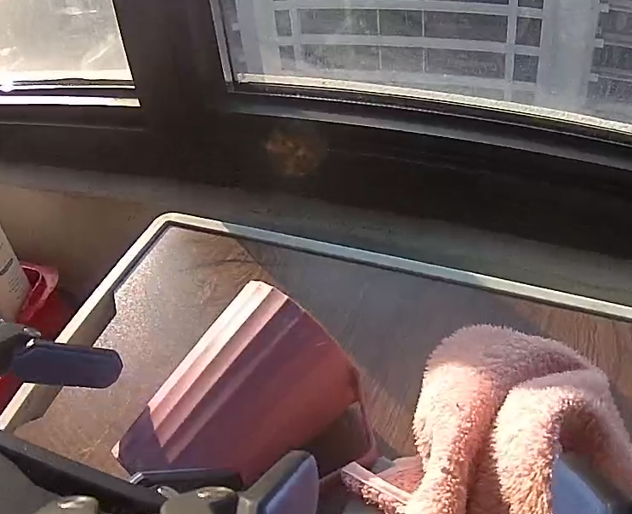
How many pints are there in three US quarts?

There are six US pints in three US quarts.

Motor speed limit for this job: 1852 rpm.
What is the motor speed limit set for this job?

1852 rpm

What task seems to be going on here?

Tidying or handling items on a tabletop

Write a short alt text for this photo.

Pink container and fluffy pink cloth by a sunny window

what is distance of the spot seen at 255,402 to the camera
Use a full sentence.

Looking through the camera, the spot seen at 255,402 is about 25.1 cm away.

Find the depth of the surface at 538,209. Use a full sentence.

In camera coordinates, the surface at 538,209 has a depth of 39.8 cm.

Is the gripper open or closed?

The gripper looks open, with its fingers spread apart.

